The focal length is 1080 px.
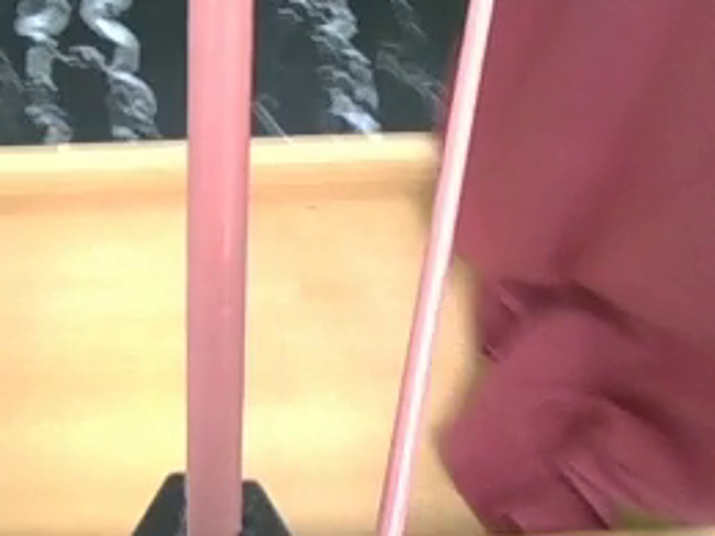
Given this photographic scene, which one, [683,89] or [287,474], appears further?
[287,474]

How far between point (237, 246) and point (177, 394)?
495mm

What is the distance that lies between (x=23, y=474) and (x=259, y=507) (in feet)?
1.476

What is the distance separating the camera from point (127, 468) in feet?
1.806

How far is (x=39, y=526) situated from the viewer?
1.745ft

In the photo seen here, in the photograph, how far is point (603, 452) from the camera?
0.539m

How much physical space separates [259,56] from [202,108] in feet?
1.951

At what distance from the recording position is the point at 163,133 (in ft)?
2.080

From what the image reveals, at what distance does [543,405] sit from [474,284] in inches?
3.28

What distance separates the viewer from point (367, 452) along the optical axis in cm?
57.3

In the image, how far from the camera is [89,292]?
1.913ft

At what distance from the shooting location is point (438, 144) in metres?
0.596

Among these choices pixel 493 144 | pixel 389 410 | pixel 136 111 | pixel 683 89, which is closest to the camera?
pixel 683 89

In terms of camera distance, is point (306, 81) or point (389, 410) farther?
point (306, 81)

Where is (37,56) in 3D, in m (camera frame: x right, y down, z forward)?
(-0.194, -0.127, 0.641)

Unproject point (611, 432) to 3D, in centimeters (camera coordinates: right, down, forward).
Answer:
(12.4, 8.2, 53.9)

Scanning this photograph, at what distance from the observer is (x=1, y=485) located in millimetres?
537
